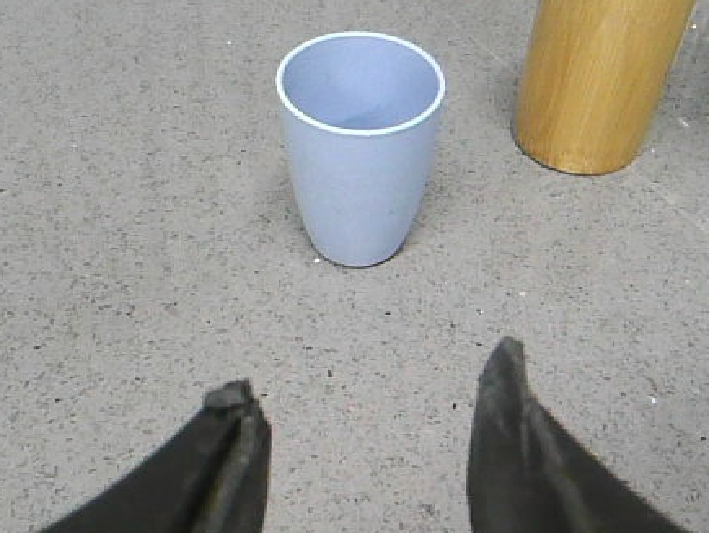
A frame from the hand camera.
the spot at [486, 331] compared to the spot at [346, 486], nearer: The spot at [346, 486]
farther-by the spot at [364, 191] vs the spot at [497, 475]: 26.8 cm
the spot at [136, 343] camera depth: 40.1 cm
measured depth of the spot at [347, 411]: 37.7 cm
